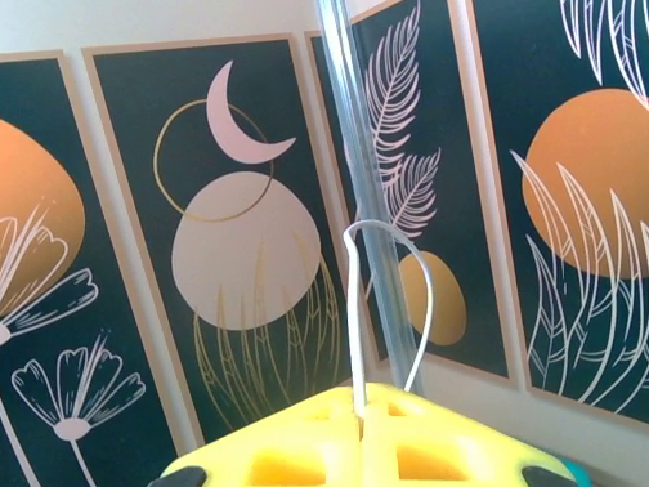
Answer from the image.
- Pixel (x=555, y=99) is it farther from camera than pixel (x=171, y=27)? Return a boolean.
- False
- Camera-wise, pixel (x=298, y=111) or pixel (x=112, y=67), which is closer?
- Pixel (x=112, y=67).
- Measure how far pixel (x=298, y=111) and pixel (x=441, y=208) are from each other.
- 11.4 inches.
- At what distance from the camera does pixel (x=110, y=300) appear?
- 28.2 inches.
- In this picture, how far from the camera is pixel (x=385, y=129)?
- 34.1 inches.
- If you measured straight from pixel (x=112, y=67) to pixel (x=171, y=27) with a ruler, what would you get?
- 4.2 inches.
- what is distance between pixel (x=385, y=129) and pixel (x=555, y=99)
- 12.6 inches.
